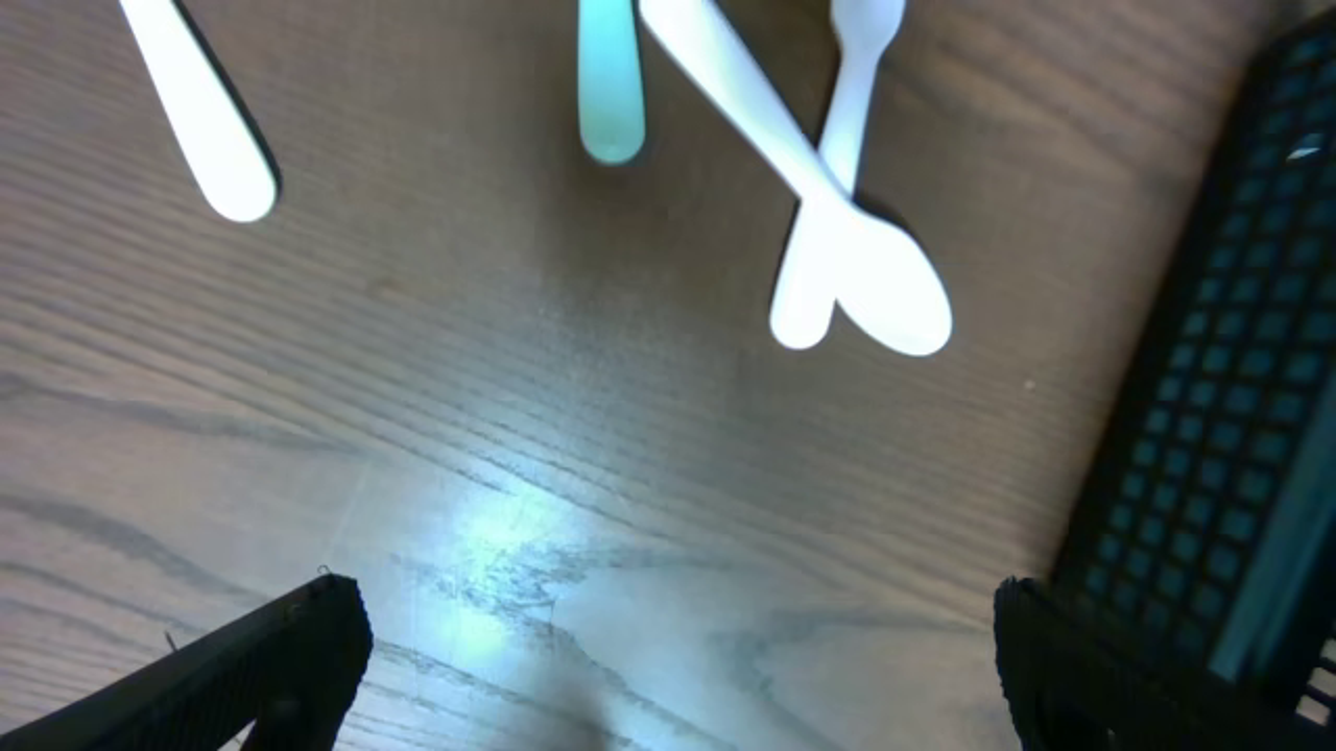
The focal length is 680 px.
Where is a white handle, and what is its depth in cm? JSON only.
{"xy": [199, 117], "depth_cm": 22.2}
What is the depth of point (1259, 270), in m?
0.220
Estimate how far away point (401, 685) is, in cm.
25.4
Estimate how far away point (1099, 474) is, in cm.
26.2
